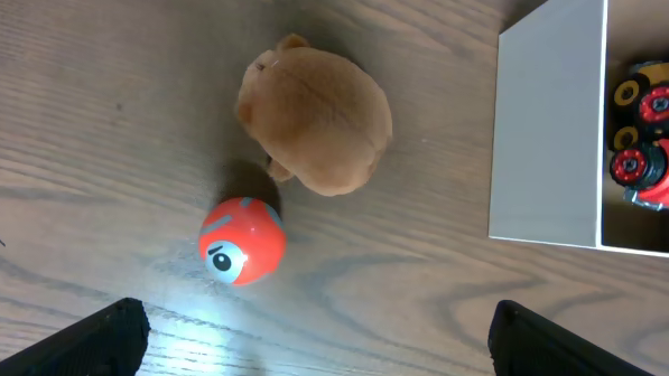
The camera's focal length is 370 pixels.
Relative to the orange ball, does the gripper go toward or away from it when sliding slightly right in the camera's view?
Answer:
Away from.
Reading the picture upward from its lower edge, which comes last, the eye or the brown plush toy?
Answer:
The brown plush toy.
